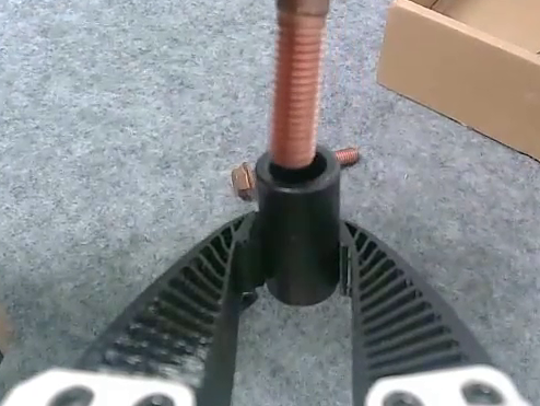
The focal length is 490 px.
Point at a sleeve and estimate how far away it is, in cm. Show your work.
Position in the image: (295, 236)
Edge pixels: (254, 224), (339, 227)
Size in pixels = √((339 − 254)² + (227 − 224)²) = 85 px
Real size ≈ 2.1 cm
Depth = focal length × real size ÷ size in pixels = 490 × 2.1 ÷ 85 = 12.1 cm
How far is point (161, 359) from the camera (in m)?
0.081
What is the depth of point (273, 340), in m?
0.230
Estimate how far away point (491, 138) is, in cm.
31.7
